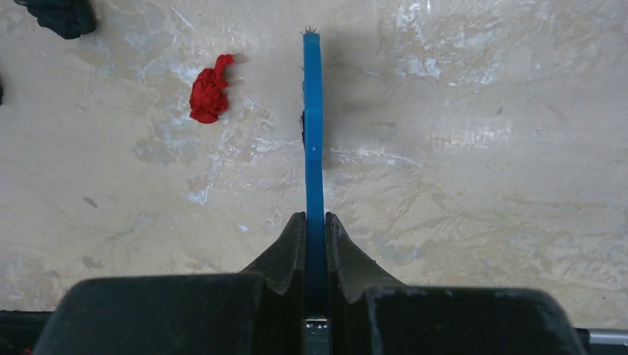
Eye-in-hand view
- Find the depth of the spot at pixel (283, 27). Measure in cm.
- It's about 21 centimetres away.
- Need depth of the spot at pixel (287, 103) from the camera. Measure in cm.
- It's roughly 23 centimetres from the lens.
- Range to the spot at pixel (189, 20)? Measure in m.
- Maybe 0.22 metres.
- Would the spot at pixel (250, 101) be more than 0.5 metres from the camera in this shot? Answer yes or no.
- no
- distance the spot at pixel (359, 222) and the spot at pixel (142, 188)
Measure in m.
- Just about 0.19 metres.
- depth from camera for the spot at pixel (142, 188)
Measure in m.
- About 0.28 metres.
